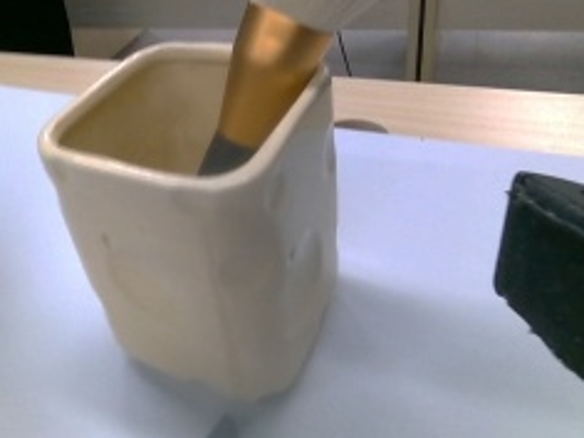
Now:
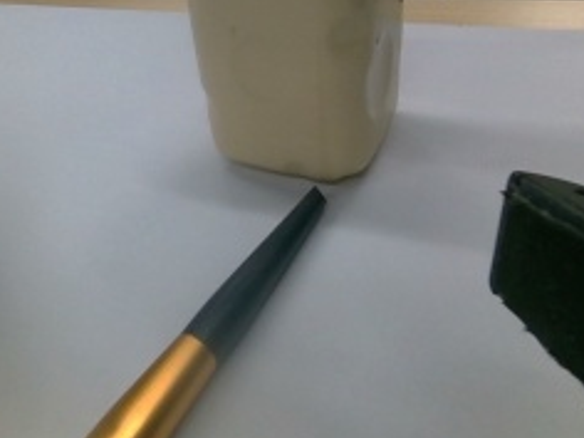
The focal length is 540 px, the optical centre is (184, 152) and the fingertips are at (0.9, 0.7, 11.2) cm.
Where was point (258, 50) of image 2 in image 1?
[140, 267]
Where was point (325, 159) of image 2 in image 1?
[237, 384]
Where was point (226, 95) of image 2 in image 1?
[116, 301]
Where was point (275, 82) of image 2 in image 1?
[166, 303]
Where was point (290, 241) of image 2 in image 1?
out of view
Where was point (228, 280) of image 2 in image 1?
out of view
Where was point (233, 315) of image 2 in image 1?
out of view
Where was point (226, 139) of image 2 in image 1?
[125, 339]
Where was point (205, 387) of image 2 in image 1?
out of view
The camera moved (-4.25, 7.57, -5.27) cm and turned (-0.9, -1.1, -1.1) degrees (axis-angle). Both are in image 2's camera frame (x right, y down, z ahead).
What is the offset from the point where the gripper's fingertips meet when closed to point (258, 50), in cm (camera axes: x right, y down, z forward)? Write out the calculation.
Same point in image 1: (140, 267)
Lens distortion: small
Corrected for the turn = (140, 267) rotated by (0.9, 1.1, 1.1) degrees = (148, 257)
Parallax in y = 257 - 50 = 207 px
Pixels from centre = 257 - 152 = 105 px
Depth = (focal length * move down - pixels from centre * move ahead) / parallax = (540 * 7.57 - 105 * (-5.27)) / 207 = (4087.8 - (-553.35)) / 207 = 4641.15 / 207 = 22.4 cm
Right of the camera = (x - centre x) * depth / focal length = (258 - 184) * 22.4 / 540 = 3.1 cm
Down from the camera = (y - centre y) * depth / focal length = (50 - 152) * 22.4 / 540 = -4.2 cm
Offset = (right, down, depth) - fingertips = (3.1, -4.2, 22.4) - (0.9, 0.7, 11.2) = (2.2, -4.9, 11.2) cm
Is that point where the fingertips would close? no
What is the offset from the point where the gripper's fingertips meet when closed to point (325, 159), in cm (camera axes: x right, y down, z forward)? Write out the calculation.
Same point in image 1: (237, 384)
Lens distortion: small
Corrected for the turn = (237, 384) rotated by (0.9, 1.1, 1.1) degrees = (243, 376)
Parallax in y = 376 - 159 = 217 px
Pixels from centre = 376 - 152 = 224 px
Depth = (focal length * move down - pixels from centre * move ahead) / parallax = (540 * 7.57 - 224 * (-5.27)) / 217 = (4087.8 - (-1180.48)) / 217 = 5268.28 / 217 = 24.3 cm
Right of the camera = (x - centre x) * depth / focal length = (325 - 184) * 24.3 / 540 = 6.3 cm
Down from the camera = (y - centre y) * depth / focal length = (159 - 152) * 24.3 / 540 = 0.3 cm
Offset = (right, down, depth) - fingertips = (6.3, 0.3, 24.3) - (0.9, 0.7, 11.2) = (5.4, -0.4, 13.1) cm
Is that point where the fingertips would close? no
